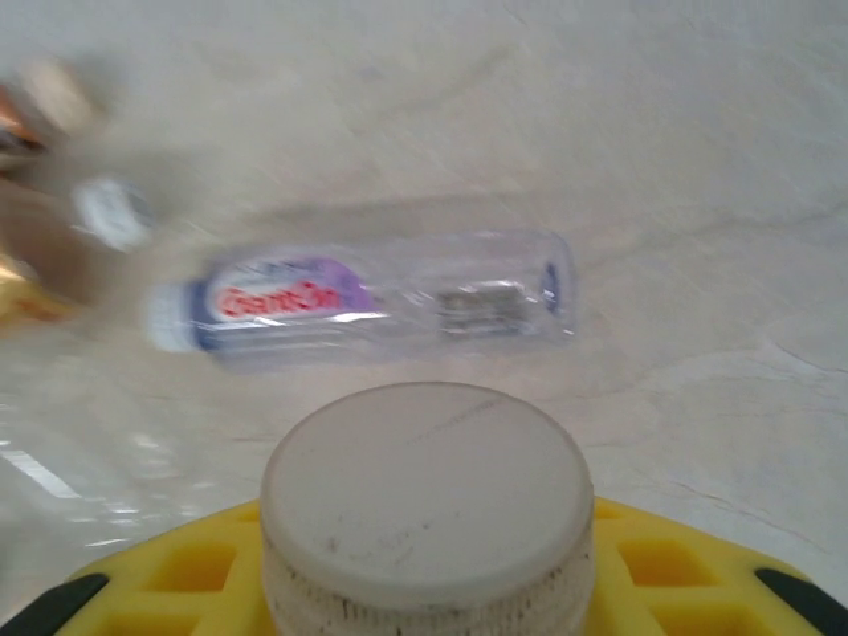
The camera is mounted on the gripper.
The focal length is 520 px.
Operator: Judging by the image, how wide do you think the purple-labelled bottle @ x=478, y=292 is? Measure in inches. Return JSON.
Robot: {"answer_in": 2.3}
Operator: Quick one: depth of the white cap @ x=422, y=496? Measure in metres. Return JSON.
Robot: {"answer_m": 0.057}
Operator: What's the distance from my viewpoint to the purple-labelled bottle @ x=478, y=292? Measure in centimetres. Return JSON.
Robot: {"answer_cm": 26.4}
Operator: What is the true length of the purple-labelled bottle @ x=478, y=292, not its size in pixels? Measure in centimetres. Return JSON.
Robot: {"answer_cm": 20.0}
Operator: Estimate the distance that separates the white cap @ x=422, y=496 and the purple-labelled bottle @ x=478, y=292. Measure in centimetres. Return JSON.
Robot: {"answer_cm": 21.2}
